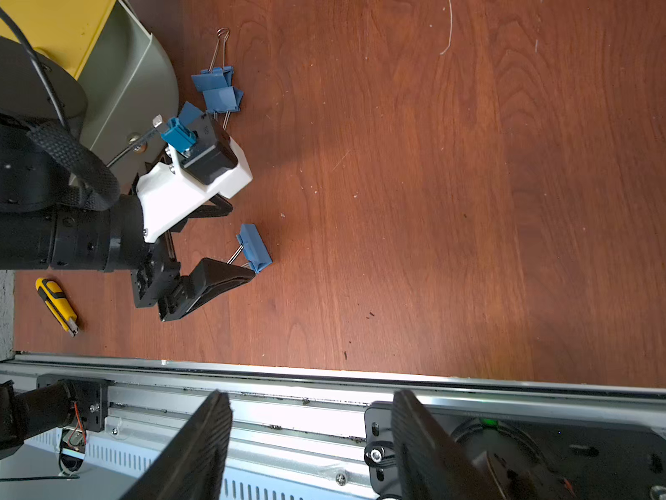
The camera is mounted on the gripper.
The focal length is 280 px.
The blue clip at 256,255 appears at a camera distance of 317 mm.
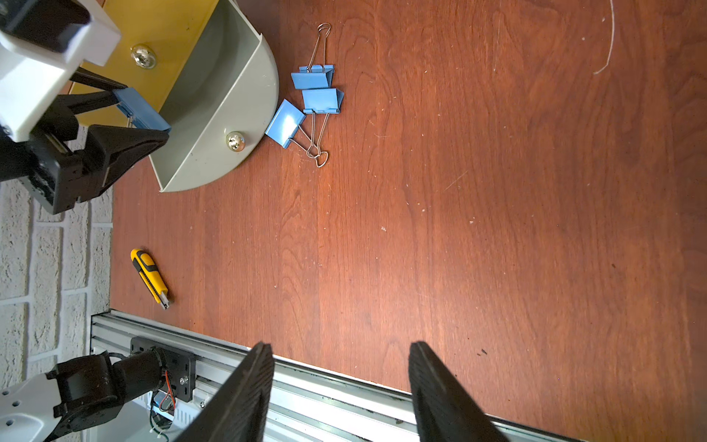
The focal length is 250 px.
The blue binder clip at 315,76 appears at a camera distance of 305 mm.
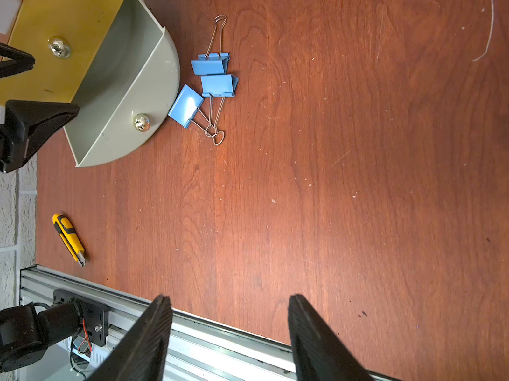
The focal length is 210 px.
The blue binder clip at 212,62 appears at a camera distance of 292 mm.
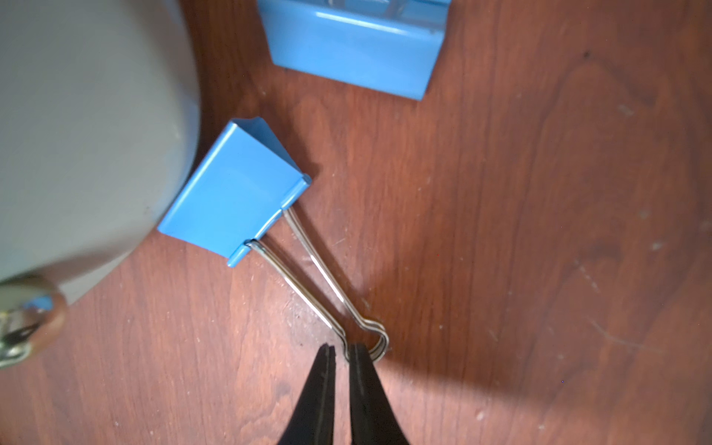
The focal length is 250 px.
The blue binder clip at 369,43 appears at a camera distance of 68 mm.
